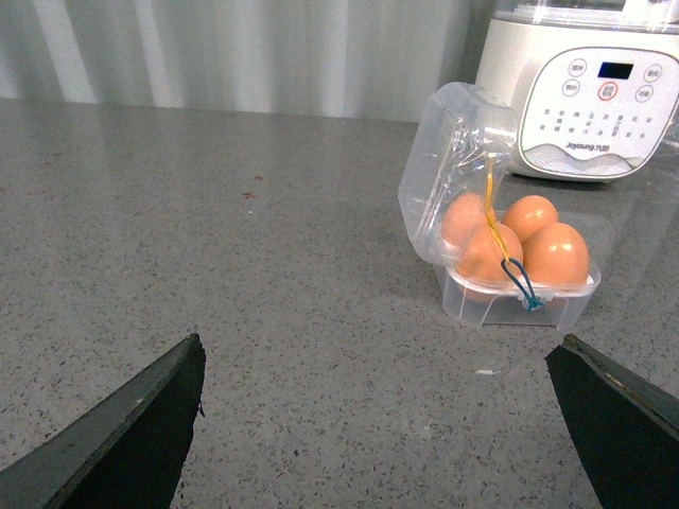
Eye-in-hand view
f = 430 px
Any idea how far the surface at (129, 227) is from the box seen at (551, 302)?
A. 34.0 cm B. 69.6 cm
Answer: A. 34.0 cm
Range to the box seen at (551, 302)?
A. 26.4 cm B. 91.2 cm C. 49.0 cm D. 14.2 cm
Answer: A. 26.4 cm
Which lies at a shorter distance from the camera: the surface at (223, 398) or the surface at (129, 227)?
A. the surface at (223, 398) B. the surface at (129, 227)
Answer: A. the surface at (223, 398)
